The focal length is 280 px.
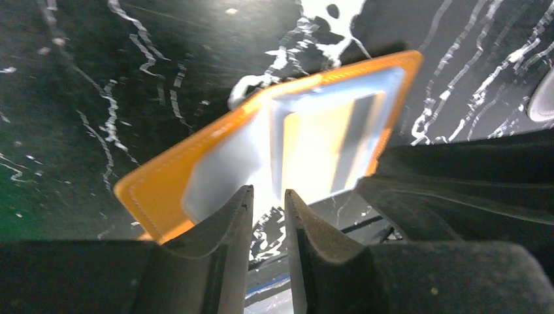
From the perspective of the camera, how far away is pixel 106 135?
114mm

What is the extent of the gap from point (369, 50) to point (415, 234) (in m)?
0.094

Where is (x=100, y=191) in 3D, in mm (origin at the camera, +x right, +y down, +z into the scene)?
(-82, 16, 135)

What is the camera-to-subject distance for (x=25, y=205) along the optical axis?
4.84 inches

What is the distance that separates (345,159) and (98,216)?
0.472 ft

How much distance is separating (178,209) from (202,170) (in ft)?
0.097

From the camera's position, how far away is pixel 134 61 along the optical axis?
9.8cm

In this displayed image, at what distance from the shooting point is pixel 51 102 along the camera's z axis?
0.097 meters

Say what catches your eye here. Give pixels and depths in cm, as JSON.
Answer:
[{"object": "holder", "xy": [164, 186], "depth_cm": 14.2}, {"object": "card", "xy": [313, 146], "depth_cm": 15.9}]

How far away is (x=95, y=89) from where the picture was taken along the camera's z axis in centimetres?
9.9

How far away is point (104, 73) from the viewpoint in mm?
96

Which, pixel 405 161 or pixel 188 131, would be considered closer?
pixel 188 131

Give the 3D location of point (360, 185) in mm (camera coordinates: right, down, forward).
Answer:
(48, 14, 151)

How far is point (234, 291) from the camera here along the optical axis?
0.267 ft

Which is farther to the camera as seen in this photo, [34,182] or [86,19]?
[34,182]

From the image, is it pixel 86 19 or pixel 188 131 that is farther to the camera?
pixel 188 131

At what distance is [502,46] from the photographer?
0.180 meters

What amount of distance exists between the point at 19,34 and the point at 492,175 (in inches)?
7.16
